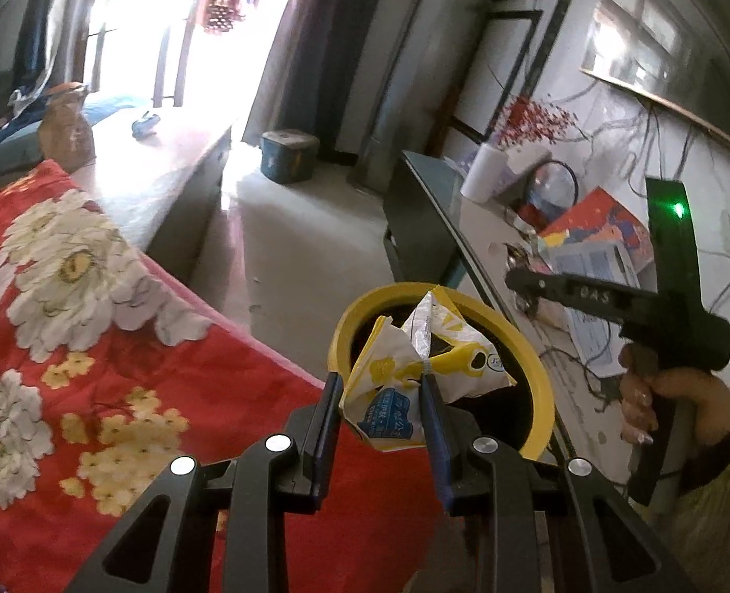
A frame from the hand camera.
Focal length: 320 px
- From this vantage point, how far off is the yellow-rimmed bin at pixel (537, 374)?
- 35.3 centimeters
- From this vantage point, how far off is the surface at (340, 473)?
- 16.0 centimeters
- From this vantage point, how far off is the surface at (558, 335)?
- 55.7 centimeters
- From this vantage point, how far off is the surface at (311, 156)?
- 167.7 centimeters
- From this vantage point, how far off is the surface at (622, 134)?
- 61.1 centimeters
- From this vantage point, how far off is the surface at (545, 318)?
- 57.4 centimeters
